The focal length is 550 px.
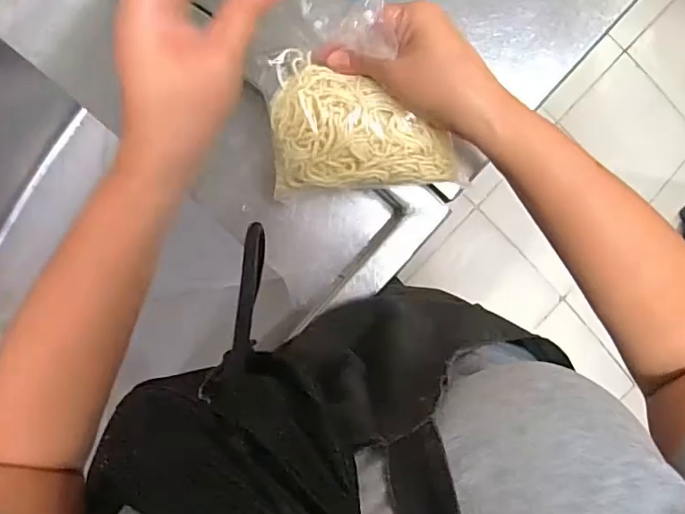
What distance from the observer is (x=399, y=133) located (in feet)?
1.18

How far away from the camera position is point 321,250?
440 millimetres

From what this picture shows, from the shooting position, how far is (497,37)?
41.0cm

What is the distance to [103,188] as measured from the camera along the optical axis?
259mm

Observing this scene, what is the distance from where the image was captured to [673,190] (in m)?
1.20

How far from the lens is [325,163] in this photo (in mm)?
370

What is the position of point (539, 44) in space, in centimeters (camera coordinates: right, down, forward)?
(16.0, -18.0, 41.0)

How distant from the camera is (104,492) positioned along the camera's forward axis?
0.684 ft

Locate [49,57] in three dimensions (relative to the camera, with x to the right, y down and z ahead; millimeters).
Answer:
(-276, -208, 461)

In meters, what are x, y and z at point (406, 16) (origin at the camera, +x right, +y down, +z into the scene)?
(0.040, -0.152, 0.321)

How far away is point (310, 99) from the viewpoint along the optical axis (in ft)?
1.17

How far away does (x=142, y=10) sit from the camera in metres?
0.22
